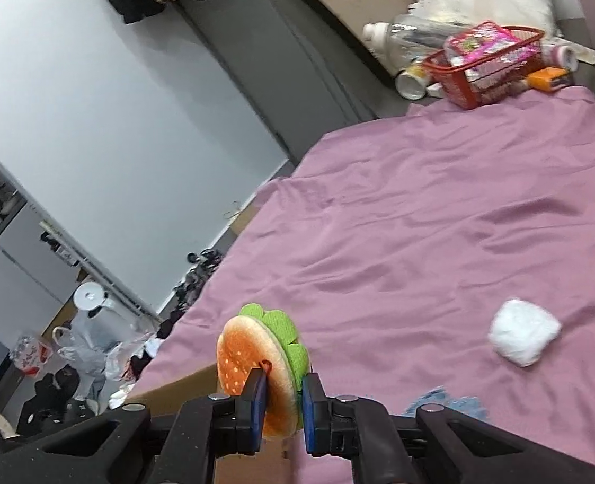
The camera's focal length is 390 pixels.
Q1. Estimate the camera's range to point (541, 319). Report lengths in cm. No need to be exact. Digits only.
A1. 24

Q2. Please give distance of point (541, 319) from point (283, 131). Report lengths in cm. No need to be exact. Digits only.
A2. 158

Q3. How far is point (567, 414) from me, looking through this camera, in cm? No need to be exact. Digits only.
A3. 20

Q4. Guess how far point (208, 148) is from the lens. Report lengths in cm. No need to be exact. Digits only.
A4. 155

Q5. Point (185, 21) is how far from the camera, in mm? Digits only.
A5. 1410

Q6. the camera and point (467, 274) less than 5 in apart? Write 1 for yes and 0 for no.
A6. 0

